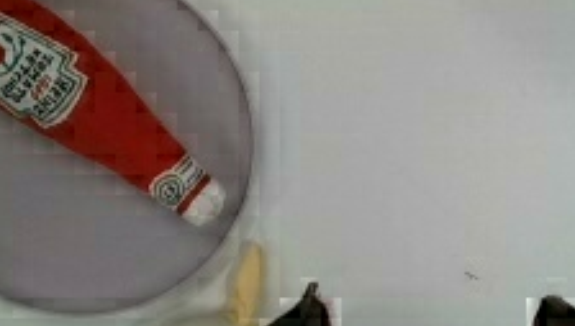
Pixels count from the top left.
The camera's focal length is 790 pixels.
Along the camera's viewing axis, the spot at x=306, y=214 is 58cm out.
By my estimate, the spot at x=88, y=65 is 53cm from the camera.
Looking through the camera, the spot at x=224, y=270 is about 57cm away.
